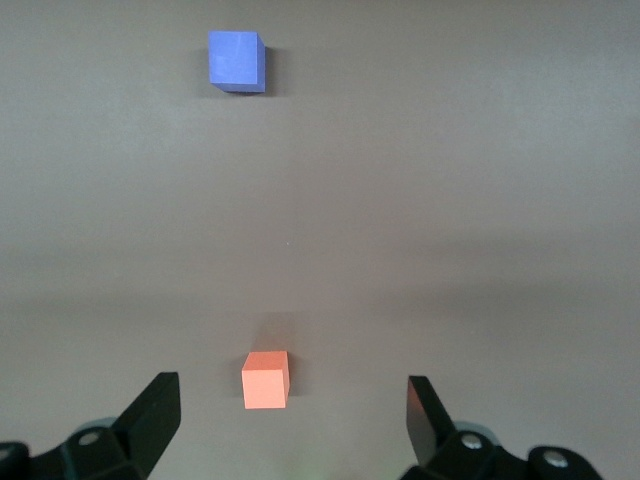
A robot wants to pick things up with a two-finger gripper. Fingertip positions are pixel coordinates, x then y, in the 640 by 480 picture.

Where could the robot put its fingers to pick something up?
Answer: [[207, 66], [272, 50]]

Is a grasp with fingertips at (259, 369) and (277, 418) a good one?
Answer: No

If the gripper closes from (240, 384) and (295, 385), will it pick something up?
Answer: Yes

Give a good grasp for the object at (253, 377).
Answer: [[241, 378], [293, 376]]

